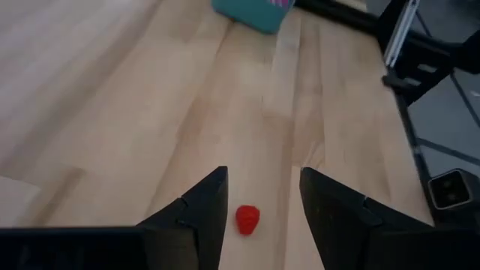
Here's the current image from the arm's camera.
Depth-wise, of the teal tupperware at (260, 14) and the small red bumpy berry at (247, 214), the nearer is the small red bumpy berry.
The breadth of the small red bumpy berry at (247, 214) is about 2 centimeters.
The segment joining the small red bumpy berry at (247, 214) and the teal tupperware at (260, 14) has a length of 35 centimeters.
